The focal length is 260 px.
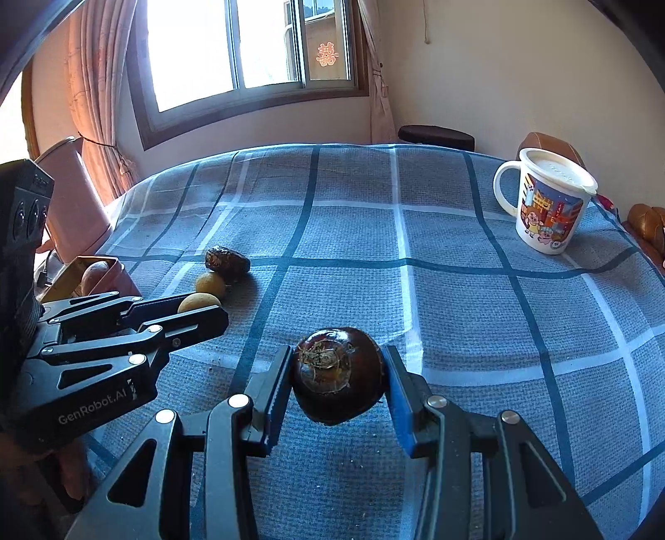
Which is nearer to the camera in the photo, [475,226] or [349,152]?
[475,226]

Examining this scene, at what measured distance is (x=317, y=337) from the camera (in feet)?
0.357

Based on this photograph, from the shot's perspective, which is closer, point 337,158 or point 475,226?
point 475,226

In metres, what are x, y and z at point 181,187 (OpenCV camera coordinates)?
(-0.247, -0.158, 0.335)

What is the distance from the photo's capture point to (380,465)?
0.102m

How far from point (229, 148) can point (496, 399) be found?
1.449 meters

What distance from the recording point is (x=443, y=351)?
145 millimetres

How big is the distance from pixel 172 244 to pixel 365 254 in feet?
0.773

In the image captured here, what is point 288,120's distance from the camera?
1334 mm

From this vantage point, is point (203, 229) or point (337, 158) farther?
point (337, 158)

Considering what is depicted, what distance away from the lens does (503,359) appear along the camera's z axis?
0.450 ft

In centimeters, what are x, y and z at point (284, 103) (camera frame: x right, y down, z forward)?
(-31.2, -111.4, 124.0)

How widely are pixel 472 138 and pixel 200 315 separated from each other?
201.0 cm

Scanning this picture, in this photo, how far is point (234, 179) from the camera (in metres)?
0.324

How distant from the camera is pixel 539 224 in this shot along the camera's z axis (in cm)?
19.8

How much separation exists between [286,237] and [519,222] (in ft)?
0.863

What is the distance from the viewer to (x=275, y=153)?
321 millimetres

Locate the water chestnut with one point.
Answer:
(337, 380)
